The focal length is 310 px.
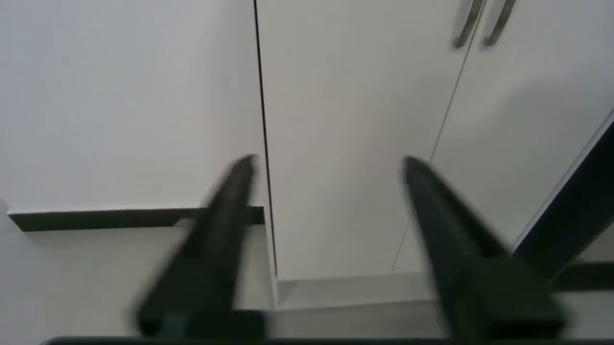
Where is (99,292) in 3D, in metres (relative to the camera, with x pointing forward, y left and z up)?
(0.576, 0.384, -0.215)

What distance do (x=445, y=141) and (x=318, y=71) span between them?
0.186m

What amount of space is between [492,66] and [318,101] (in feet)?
0.609

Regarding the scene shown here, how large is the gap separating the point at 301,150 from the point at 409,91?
0.451ft

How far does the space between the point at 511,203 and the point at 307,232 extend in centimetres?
31.8

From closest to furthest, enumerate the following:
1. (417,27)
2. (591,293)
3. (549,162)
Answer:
(417,27), (549,162), (591,293)

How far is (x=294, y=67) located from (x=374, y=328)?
0.457m

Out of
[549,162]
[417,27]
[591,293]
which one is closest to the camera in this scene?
[417,27]

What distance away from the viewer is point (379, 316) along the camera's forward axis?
55.6 centimetres

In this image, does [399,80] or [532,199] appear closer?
[399,80]

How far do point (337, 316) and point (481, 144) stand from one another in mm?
369

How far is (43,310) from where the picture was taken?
0.549 metres

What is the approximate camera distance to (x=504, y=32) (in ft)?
0.991

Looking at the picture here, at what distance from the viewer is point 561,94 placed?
356 millimetres

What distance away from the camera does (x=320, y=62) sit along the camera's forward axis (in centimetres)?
30.9

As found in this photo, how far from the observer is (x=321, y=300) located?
56.9 cm

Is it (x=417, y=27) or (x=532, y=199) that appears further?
(x=532, y=199)

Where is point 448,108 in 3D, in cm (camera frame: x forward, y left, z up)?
(35.5, -16.1, 7.7)

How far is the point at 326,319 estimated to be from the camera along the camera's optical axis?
21.58 inches

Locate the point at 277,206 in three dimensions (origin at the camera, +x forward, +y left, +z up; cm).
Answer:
(43.8, 4.0, -4.1)

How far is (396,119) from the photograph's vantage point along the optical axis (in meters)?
0.359

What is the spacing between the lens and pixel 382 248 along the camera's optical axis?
52.3cm

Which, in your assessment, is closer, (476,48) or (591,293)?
(476,48)
